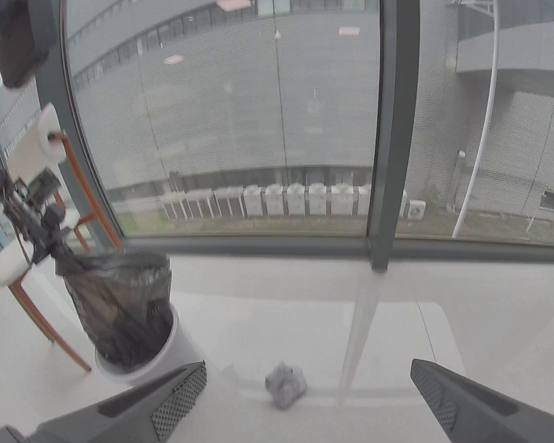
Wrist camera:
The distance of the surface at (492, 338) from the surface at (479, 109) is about 0.804 m.
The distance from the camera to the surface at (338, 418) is 0.362 m.
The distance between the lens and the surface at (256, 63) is 0.696 m.
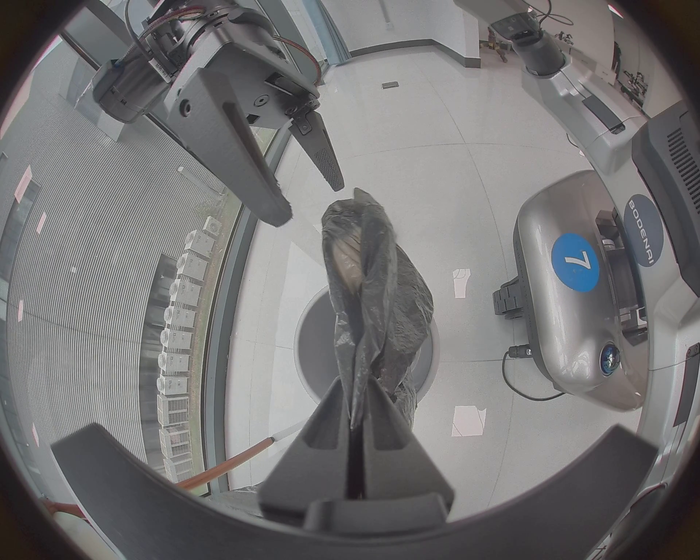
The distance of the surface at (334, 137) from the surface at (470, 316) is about 0.995 m.
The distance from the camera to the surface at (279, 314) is 0.602 m.
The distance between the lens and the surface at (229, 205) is 0.723 m.
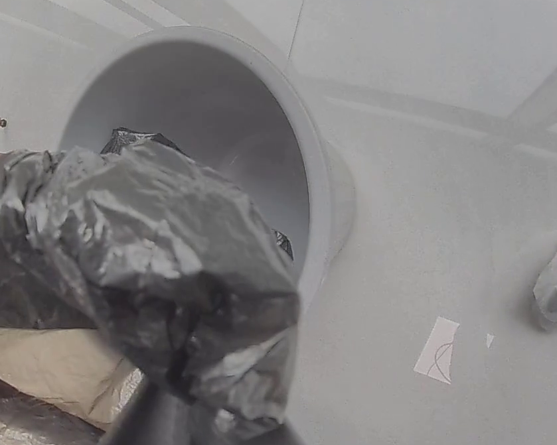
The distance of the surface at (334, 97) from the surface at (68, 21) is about 0.591 m.
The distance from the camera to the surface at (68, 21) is 0.548 m.
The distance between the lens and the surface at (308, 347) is 0.408 m.
